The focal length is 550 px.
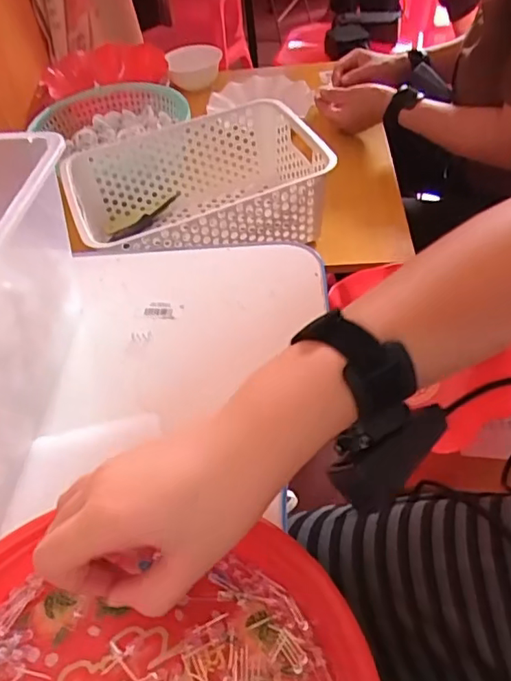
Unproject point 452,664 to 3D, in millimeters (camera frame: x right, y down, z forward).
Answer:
(134, 221, 373)

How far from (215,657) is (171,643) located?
0.081 feet

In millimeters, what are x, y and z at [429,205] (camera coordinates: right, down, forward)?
(293, -227, 920)

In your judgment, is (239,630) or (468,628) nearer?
(239,630)

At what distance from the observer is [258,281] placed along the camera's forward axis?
1.602 ft

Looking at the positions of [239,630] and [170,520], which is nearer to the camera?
[170,520]

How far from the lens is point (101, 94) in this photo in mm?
931

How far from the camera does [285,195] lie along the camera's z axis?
641 mm

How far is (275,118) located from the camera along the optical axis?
76.8cm

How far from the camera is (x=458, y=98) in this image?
2.629 ft

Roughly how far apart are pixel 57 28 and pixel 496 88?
81.1 centimetres

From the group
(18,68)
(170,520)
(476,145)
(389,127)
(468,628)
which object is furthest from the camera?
(18,68)

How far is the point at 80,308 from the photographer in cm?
48.5

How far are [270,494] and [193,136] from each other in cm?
63.2

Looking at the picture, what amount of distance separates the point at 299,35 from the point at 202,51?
272 millimetres

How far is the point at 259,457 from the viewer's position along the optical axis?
0.838 ft

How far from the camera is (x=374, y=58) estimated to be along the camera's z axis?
0.967 meters

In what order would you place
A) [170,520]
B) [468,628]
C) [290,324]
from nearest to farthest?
1. [170,520]
2. [468,628]
3. [290,324]

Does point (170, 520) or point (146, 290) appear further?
point (146, 290)

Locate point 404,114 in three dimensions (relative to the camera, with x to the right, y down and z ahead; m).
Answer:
(0.218, -0.330, 0.799)

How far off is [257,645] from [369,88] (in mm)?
770

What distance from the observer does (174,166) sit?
794 mm

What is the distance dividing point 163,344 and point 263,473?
0.215 metres
